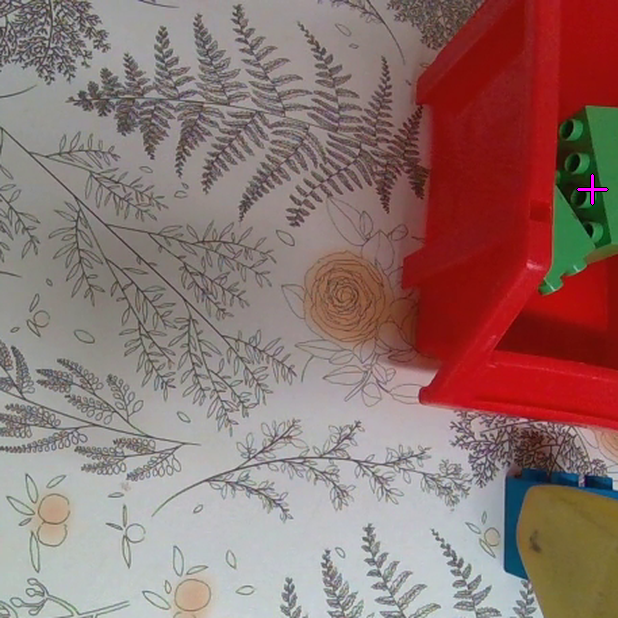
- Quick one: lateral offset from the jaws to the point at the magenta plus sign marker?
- right 14.7 centimetres
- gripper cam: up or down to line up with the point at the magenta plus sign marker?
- up
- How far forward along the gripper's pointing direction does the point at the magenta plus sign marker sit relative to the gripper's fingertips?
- ~15.8 centimetres
